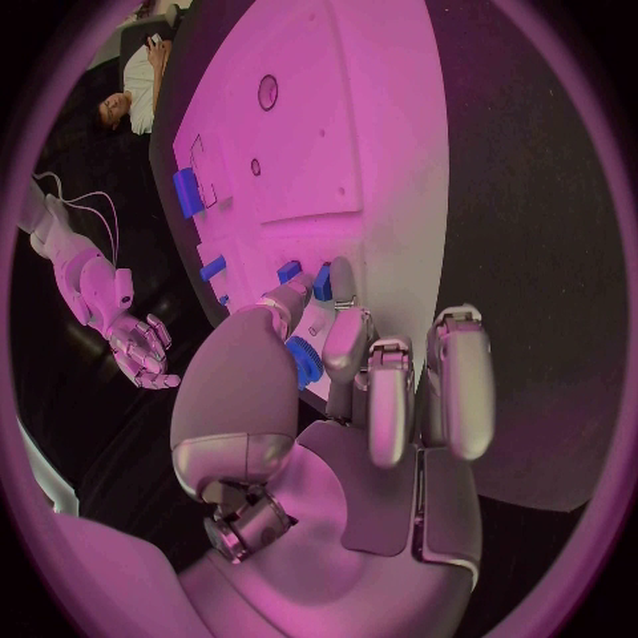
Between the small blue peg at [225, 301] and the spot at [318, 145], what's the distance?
approx. 10.2 in
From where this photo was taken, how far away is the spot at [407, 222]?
approx. 3.7 in
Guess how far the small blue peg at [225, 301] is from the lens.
approx. 11.2 in
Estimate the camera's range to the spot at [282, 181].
approx. 4.7 in
